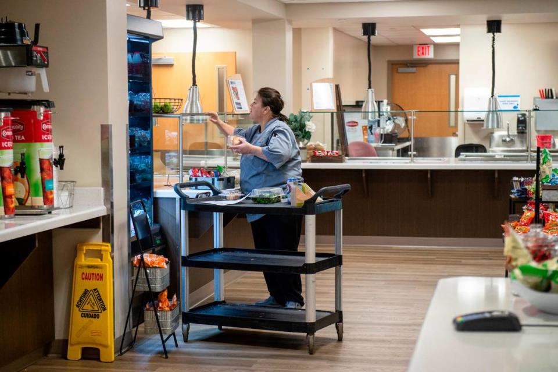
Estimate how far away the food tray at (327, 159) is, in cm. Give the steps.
Edges: (310, 158), (344, 158)
Physical size ≈ 34.3 cm
Size in the image = 344 − 310 = 34 px
Focal length ≈ 760 px
Depth = focal length × physical size ÷ size in the image = 760 × 34.3 ÷ 34 = 766.7 cm
